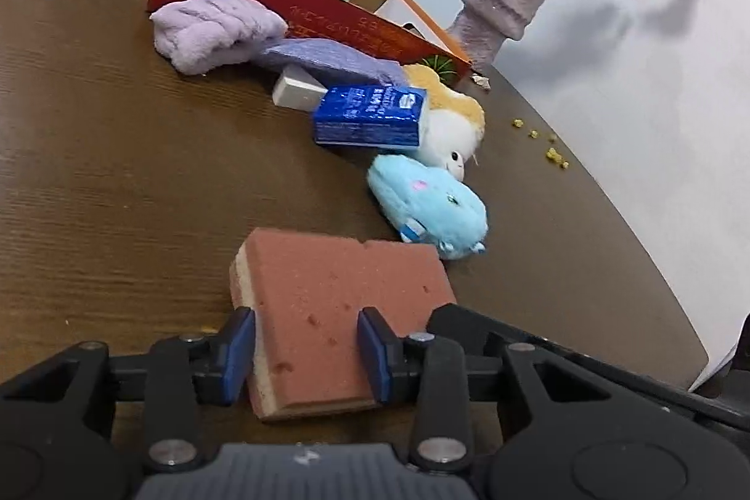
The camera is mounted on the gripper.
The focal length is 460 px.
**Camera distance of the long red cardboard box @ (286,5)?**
37.6 cm.

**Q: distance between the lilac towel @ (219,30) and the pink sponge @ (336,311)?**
21.8 cm.

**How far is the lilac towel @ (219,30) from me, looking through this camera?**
29.8 cm.

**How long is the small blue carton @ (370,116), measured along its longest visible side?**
7.6 cm.

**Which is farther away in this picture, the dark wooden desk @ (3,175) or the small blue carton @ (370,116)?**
The small blue carton.

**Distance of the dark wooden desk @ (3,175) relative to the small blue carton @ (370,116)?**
22.5 cm.

